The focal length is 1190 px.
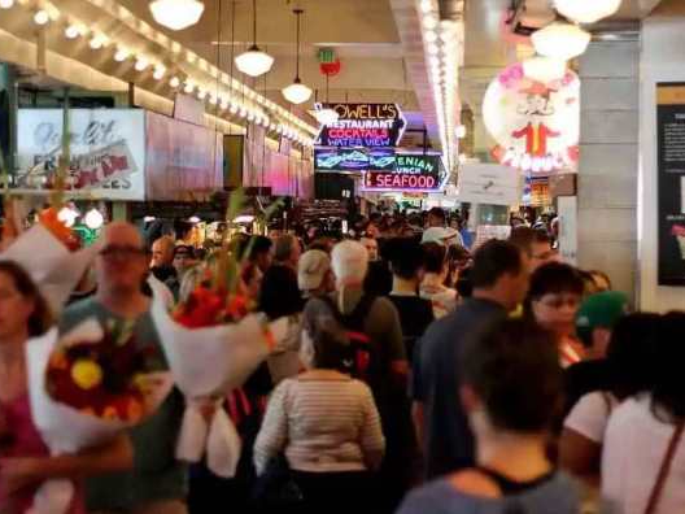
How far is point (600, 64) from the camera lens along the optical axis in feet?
29.1

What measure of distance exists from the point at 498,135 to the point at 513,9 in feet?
4.48

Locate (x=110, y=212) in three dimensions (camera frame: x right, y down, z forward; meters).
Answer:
(-2.56, -0.50, 13.12)

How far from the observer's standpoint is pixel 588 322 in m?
4.63

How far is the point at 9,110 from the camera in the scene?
11.0m

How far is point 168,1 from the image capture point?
9.64m

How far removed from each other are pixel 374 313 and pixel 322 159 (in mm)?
17395

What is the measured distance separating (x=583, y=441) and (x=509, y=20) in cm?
757

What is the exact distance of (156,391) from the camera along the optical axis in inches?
137

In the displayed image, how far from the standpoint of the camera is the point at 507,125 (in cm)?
981

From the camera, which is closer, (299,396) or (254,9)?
(299,396)

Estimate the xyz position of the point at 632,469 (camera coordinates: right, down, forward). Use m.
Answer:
(0.83, 0.61, 3.42)

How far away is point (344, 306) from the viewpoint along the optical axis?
610cm

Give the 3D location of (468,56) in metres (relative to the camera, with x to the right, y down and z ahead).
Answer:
(1.70, -2.69, 15.98)

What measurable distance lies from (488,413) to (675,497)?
1231 millimetres

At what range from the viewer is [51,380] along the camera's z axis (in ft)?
10.6

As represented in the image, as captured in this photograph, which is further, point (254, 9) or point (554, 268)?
point (254, 9)

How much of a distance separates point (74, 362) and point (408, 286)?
12.7 ft

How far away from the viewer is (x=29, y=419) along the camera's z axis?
136 inches

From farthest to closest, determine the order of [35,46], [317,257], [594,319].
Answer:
[35,46], [317,257], [594,319]

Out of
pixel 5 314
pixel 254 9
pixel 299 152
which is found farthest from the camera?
pixel 299 152

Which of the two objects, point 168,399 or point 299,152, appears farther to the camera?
point 299,152

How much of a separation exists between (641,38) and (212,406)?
5569 mm
